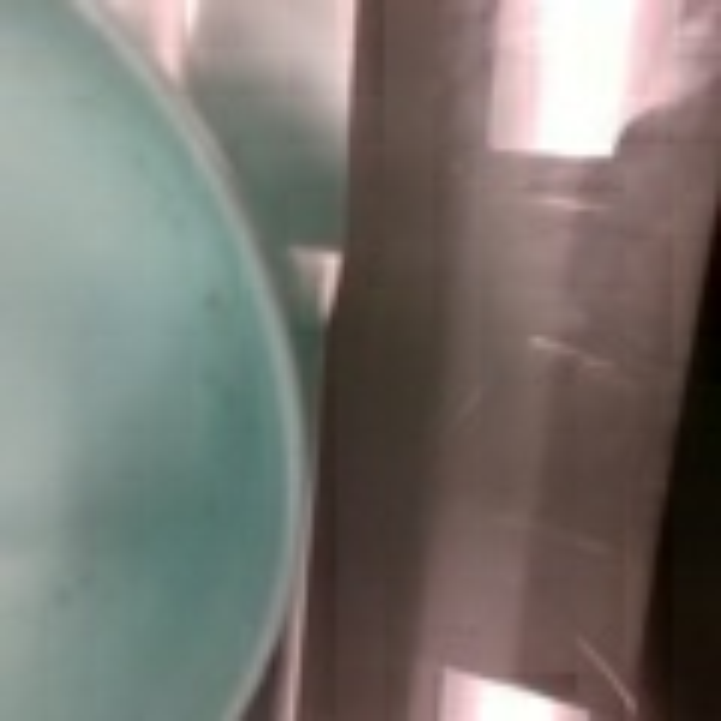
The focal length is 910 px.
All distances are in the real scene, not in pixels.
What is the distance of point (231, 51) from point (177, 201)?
2.2cm

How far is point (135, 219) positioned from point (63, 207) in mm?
11

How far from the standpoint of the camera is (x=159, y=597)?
0.469 ft

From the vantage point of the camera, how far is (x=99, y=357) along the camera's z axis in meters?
0.14

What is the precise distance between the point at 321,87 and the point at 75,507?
3.01 inches

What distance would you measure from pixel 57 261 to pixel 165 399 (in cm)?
2.6

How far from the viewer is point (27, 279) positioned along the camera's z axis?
140 millimetres

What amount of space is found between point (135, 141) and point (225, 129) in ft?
0.04

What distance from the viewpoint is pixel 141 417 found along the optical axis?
143 millimetres

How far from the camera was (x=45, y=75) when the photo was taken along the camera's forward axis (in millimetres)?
123

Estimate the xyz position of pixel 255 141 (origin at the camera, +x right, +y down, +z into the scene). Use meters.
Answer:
(-0.019, -0.036, 0.132)

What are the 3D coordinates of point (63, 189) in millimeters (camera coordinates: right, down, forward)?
(-47, -29, 133)

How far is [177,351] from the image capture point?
13.9cm

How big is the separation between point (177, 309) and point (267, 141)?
2.8 centimetres

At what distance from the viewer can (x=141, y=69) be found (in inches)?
3.44

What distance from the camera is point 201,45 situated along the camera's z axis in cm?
13.0

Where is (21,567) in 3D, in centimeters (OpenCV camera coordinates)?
(-6.0, 2.9, 15.0)

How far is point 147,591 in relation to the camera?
0.14 meters
